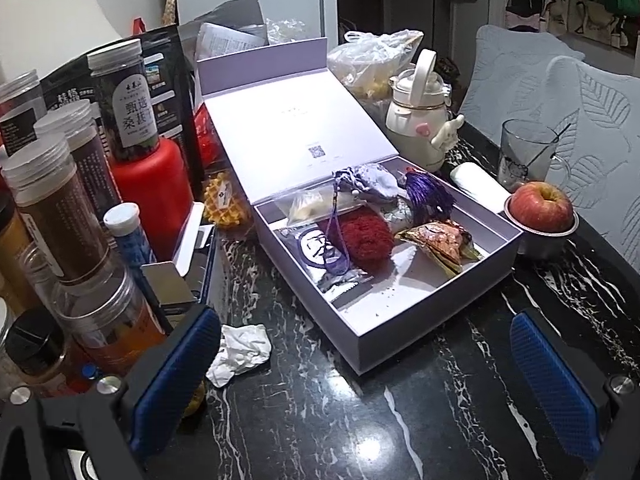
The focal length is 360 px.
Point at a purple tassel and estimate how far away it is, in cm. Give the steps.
Pixel: (426, 195)
Endpoints: (407, 199), (446, 191)
Size in the image = sqrt((446 - 407)**2 + (199 - 191)**2) = 40 px
True size ~ 4.8 cm
Distance = focal length * true size / size in the image = 360 * 4.8 / 40 = 43.2 cm
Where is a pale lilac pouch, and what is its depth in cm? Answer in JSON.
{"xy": [376, 180], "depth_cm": 41.2}
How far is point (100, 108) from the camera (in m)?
0.277
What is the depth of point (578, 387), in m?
0.066
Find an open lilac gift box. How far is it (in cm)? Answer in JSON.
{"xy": [426, 324], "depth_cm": 32.2}
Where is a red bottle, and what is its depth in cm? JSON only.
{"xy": [153, 189], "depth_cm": 32.0}
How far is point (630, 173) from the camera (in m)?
0.497
